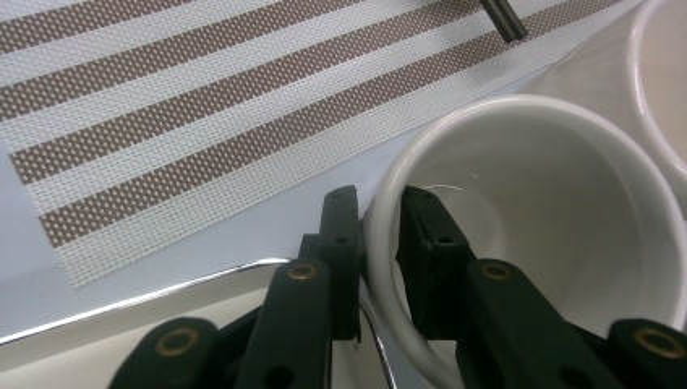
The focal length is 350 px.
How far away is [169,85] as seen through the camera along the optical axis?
12.8 cm

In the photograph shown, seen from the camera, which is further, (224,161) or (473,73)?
(473,73)

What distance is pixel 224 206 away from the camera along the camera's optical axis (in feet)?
0.41

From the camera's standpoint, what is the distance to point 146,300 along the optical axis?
0.11 m

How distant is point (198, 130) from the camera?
0.13 m

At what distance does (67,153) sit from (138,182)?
0.081 feet

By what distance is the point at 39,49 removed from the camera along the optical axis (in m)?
0.12

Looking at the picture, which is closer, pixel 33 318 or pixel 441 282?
pixel 441 282

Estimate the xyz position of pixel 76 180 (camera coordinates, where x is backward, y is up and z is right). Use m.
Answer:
(-0.116, 0.005, -0.089)

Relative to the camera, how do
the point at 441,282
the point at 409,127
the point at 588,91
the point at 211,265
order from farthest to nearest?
1. the point at 409,127
2. the point at 211,265
3. the point at 588,91
4. the point at 441,282

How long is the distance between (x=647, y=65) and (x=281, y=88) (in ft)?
0.42

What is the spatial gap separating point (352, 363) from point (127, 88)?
0.12 meters

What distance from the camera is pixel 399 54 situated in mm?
151

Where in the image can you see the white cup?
[525, 219]

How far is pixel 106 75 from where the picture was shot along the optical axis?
124 mm

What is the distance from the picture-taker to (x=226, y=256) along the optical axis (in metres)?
0.12

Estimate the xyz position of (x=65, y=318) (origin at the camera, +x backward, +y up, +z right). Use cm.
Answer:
(-10.9, -3.9, -8.7)

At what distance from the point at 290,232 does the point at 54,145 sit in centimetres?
8.4
